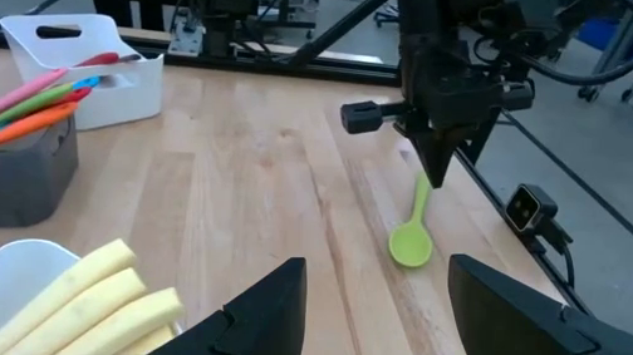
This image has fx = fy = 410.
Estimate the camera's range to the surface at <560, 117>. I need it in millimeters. Close to 3275 millimeters.
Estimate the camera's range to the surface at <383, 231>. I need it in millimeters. Close to 431 millimeters.
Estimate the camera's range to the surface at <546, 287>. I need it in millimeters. Close to 389 millimeters.
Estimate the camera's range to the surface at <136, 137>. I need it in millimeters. Close to 518 millimeters.
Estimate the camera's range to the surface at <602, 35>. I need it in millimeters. Close to 3998 millimeters.
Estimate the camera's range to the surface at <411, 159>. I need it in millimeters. Close to 570 millimeters.
